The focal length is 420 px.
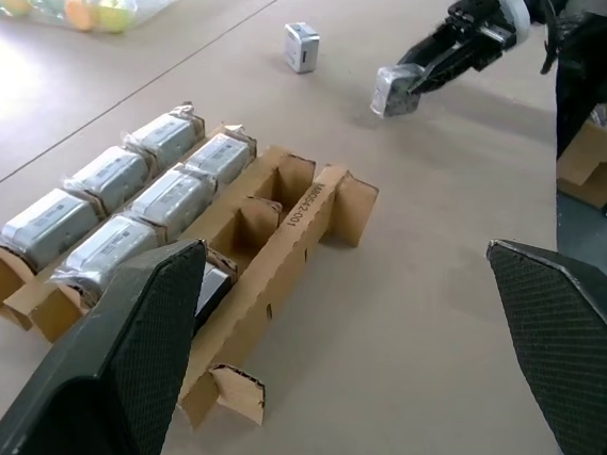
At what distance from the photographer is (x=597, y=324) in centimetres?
6.4

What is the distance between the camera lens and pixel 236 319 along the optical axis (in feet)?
0.650

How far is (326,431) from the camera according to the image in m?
0.201

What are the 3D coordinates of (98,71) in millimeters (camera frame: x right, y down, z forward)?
(-198, -151, 406)

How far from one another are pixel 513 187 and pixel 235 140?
0.229m

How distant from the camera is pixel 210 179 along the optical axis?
9.81 inches

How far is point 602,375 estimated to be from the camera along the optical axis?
6.4 centimetres

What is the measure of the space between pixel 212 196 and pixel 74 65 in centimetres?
27.0

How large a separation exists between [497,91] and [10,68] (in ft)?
1.599

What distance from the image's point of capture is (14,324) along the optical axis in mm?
225

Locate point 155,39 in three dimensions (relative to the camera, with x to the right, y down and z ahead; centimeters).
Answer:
(-16.2, -20.7, 46.0)

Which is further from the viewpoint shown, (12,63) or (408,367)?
(12,63)

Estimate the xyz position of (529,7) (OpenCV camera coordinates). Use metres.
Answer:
(0.192, -0.187, 0.350)

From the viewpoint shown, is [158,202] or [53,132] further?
[53,132]

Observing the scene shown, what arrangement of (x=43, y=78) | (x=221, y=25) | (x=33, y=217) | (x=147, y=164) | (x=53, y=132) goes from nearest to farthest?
(x=33, y=217), (x=147, y=164), (x=53, y=132), (x=43, y=78), (x=221, y=25)

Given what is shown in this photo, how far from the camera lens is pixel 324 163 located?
0.341m

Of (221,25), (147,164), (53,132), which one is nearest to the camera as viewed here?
(147,164)

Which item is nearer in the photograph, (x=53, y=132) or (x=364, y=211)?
(x=364, y=211)

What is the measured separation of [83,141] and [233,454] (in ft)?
0.870

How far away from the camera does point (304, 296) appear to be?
254 millimetres

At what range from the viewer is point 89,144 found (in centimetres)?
33.1

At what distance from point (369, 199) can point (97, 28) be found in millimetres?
373

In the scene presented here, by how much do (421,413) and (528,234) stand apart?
16.8cm
